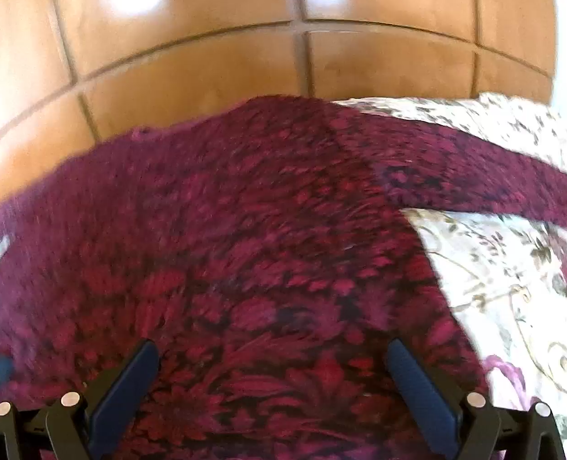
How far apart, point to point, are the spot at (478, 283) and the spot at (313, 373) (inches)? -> 4.4 in
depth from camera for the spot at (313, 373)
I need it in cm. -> 10.2 cm
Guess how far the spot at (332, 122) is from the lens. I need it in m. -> 0.250 m
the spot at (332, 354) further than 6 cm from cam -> yes
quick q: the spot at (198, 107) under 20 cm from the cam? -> no
